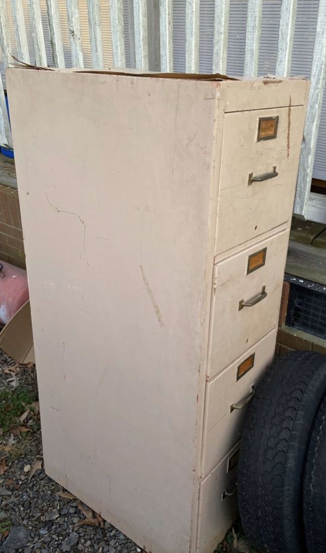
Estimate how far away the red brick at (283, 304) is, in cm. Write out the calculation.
Edges: (287, 281), (280, 327)
Real size ≈ 23.5 cm
Size in pixels = sqrt((287 - 280)^2 + (327 - 281)^2) = 47 px
Focal length ≈ 480 px
Distance = focal length * real size / size in pixels = 480 * 23.5 / 47 = 240.0 cm
